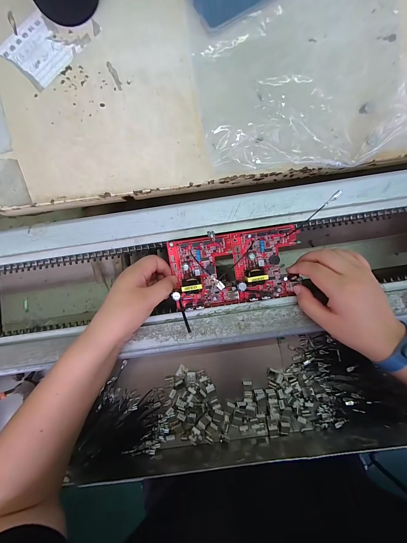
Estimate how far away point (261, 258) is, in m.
0.30
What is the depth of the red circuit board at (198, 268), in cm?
31.3
